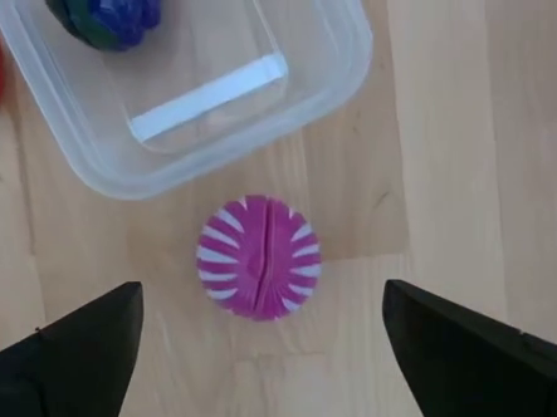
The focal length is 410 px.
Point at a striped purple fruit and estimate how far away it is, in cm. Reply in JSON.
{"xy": [258, 256], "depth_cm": 16.1}
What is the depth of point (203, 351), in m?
0.206
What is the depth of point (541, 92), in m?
0.198
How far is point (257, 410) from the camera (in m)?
0.207
